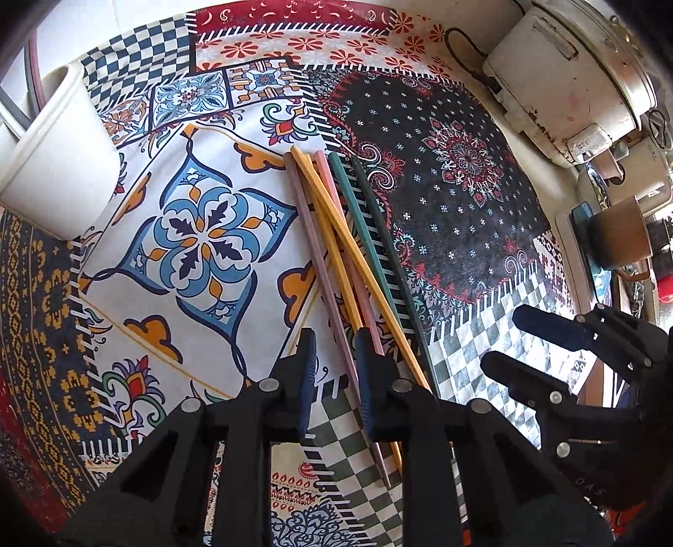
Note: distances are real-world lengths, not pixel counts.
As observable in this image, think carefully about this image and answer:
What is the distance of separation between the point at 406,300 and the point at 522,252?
15.2 centimetres

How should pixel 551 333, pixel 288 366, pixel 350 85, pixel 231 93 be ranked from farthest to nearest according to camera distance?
pixel 350 85 → pixel 231 93 → pixel 551 333 → pixel 288 366

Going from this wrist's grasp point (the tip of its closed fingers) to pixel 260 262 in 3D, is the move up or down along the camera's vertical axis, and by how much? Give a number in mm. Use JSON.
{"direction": "up", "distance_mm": 39}

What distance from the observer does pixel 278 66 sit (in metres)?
0.184

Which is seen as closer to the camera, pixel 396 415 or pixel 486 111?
pixel 396 415

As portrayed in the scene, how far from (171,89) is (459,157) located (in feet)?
0.908

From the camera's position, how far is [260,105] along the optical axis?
0.164 metres

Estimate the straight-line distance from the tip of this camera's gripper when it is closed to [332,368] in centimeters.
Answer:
2.3

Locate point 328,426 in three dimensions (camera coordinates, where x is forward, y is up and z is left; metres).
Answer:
(0.130, -0.090, 0.005)

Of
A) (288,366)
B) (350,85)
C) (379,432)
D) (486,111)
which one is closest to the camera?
(379,432)

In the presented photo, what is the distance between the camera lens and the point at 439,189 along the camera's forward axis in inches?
7.58

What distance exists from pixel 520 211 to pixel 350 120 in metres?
0.199

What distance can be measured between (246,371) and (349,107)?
0.694 ft

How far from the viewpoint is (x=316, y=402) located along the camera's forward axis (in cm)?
13.2

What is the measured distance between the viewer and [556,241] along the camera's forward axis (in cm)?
23.7

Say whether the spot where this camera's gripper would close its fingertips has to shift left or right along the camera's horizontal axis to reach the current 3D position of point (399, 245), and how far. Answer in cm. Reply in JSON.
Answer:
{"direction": "right", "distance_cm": 4.2}

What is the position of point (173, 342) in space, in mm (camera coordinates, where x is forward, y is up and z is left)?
(118, -40, 91)

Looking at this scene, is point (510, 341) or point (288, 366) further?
point (510, 341)

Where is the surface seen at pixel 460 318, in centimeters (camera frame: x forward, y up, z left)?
(17.0, -3.4, -9.0)

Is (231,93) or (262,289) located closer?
(262,289)

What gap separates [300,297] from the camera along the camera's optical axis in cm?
14.4

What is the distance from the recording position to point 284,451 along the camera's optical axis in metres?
0.120

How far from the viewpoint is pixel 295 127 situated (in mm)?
171

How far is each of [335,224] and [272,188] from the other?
0.153 ft

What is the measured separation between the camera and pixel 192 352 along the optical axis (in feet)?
0.395

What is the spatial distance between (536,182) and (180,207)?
1.295 ft

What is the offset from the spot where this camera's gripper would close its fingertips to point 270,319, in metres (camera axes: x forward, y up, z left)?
(0.006, 0.008, 0.036)
